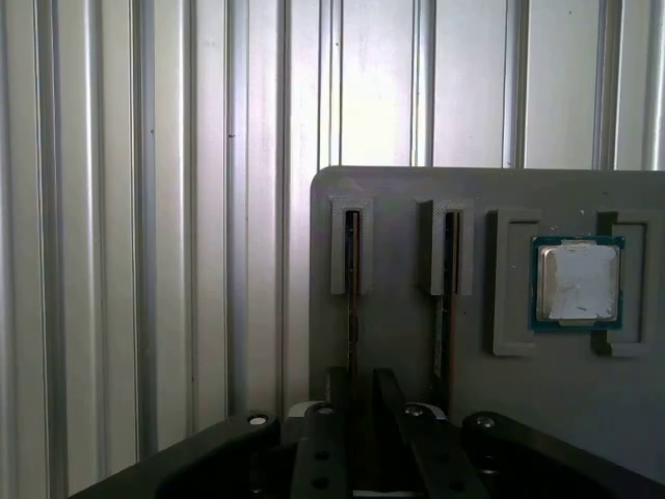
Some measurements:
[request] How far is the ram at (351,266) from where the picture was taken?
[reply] In camera coordinates, the ram at (351,266) has a depth of 15.6 centimeters.
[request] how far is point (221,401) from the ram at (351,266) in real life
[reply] Straight-line distance, the ram at (351,266) to point (221,401): 8.6 centimeters.
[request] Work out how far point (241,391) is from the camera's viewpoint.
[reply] The photo places point (241,391) at a depth of 18.0 centimeters.
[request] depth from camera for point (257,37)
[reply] Point (257,37) is at a depth of 17.2 centimeters.
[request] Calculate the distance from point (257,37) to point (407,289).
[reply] The segment joining point (257,37) and point (407,289) has a length of 12.3 centimeters.
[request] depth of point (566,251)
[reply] Point (566,251) is at a depth of 15.7 centimeters.
